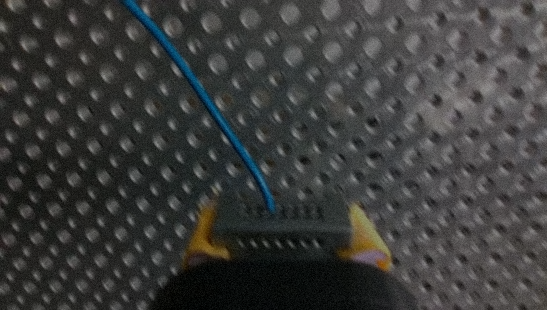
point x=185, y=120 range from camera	21.8 centimetres
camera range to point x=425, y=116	20.7 centimetres
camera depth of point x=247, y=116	21.6 centimetres
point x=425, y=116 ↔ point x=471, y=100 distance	2.4 centimetres
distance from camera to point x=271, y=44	19.9 centimetres
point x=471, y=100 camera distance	20.3 centimetres
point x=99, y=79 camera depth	21.3 centimetres
